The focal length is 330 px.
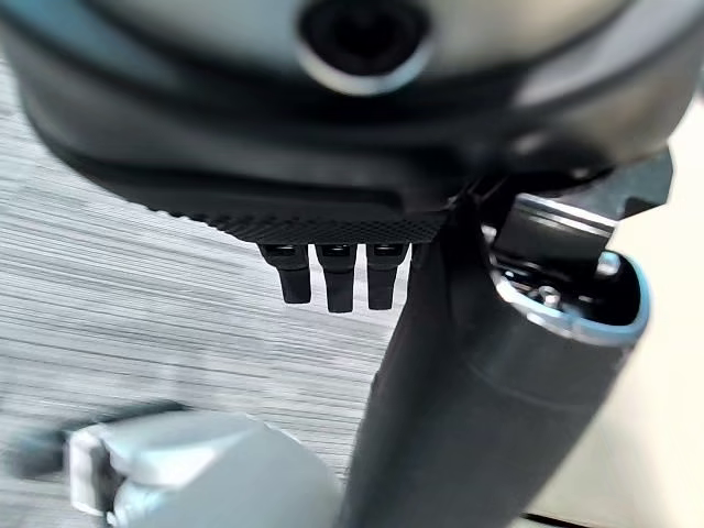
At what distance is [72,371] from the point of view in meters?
0.52

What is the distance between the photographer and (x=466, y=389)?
6.3 centimetres

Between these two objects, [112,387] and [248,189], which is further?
[112,387]

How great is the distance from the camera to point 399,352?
0.255 ft

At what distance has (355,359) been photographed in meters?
0.65

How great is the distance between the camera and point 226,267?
0.62 m

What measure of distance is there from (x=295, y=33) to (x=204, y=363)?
0.62 m

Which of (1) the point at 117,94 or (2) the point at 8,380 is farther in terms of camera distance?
(2) the point at 8,380

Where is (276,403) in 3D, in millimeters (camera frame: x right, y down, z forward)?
(-161, 223, 589)

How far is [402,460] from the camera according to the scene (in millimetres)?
83

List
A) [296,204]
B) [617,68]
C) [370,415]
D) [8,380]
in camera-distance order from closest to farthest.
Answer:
[617,68] < [296,204] < [370,415] < [8,380]

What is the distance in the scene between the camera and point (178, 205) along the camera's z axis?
6.5 cm

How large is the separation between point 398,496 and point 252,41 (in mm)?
100

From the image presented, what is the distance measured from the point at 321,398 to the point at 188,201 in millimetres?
601

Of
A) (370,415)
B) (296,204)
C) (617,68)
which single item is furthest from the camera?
(370,415)

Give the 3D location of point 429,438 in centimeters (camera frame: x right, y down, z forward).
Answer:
(1.4, 3.6, 7.3)

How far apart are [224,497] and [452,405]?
17.4cm

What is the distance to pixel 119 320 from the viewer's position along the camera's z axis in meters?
0.55

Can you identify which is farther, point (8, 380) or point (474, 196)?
point (8, 380)

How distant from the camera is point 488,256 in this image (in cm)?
5.9

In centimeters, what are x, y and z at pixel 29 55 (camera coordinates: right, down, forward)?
(-4.6, -3.0, 4.4)

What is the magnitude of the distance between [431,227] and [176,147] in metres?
0.05

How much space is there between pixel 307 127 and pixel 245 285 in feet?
2.01
